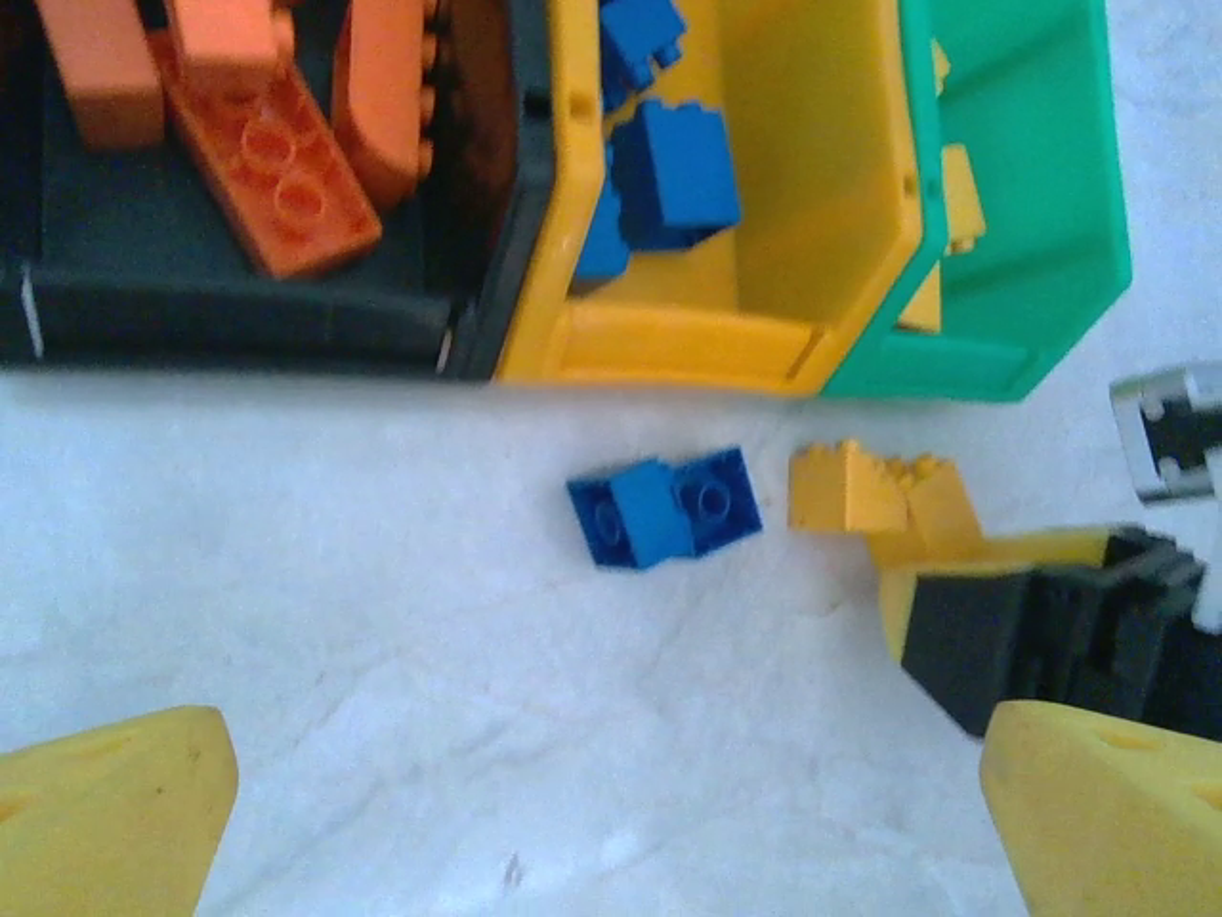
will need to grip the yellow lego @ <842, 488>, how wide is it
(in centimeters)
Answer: Roughly 3.9 centimeters.
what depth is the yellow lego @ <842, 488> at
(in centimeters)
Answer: Roughly 27.3 centimeters.
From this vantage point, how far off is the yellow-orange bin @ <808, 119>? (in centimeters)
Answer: Roughly 25.6 centimeters.
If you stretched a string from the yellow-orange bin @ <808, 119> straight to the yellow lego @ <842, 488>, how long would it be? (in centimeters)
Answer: Roughly 12.9 centimeters.
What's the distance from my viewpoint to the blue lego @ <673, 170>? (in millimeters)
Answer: Roughly 239 millimeters.
